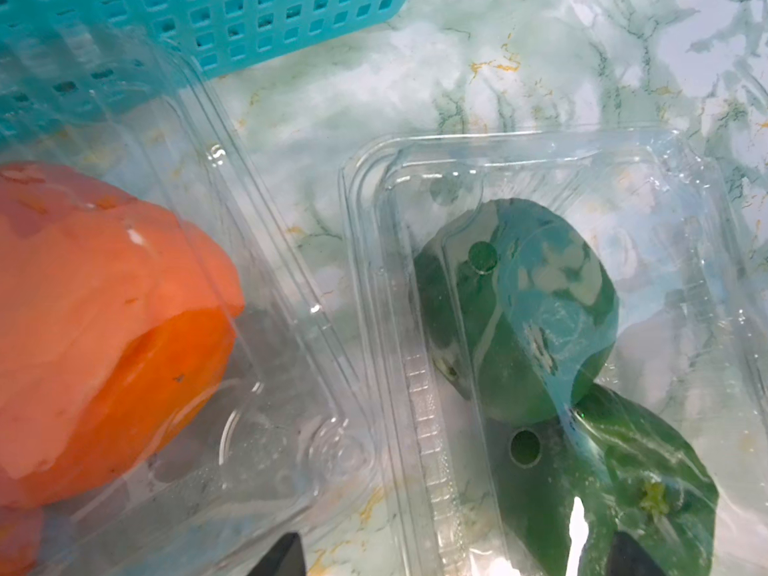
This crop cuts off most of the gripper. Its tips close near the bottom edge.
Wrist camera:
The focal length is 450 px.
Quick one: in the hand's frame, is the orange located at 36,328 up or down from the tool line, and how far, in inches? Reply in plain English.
In the tool frame, the vertical correction needed to align with the orange located at 36,328 is 1.6 in up.
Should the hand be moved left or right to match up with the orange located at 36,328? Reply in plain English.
In this image, the orange located at 36,328 sits on the gripper's left.
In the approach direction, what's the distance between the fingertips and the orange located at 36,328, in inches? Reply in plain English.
Ignoring sideways offset, the orange located at 36,328 is ahead of the fingertips along the tool axis by 0.9 in.
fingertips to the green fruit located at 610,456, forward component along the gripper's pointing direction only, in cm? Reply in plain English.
In the gripper's forward direction, the gap from the tips to the green fruit located at 610,456 measures 4.9 cm.
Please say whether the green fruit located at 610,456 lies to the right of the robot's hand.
Yep.
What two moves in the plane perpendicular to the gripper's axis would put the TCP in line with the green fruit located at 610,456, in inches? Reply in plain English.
The sideways and vertical offset from the gripper's axis to the green fruit located at 610,456 is 2.1 in to the right and 0.8 in down.
